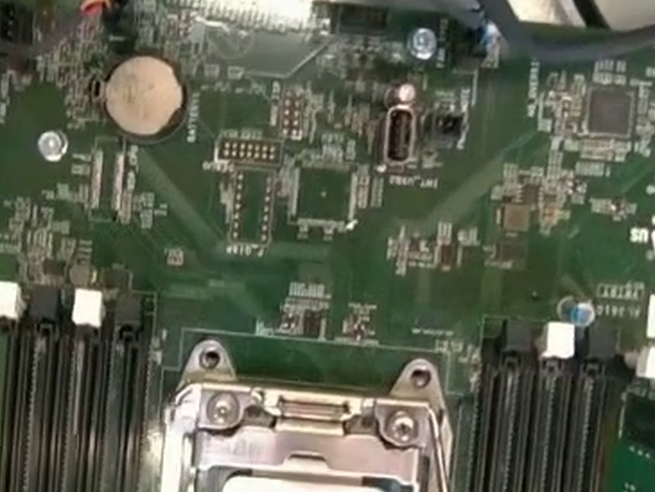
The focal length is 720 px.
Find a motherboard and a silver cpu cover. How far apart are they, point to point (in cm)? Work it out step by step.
Motherboard: pixel (524, 309), depth ≈ 18.9 cm
Silver cpu cover: pixel (250, 446), depth ≈ 18.2 cm
Offset across the image ≈ 8.0 cm
Depth offset = 18.9 − 18.2 = 0.7 cm
Total distance = √(offset across the image² + depth offset²) = √(8.0² + 0.7²) = 8.0 cm
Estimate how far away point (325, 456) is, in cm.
18.2
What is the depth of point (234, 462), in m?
0.182
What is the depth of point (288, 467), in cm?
18.2
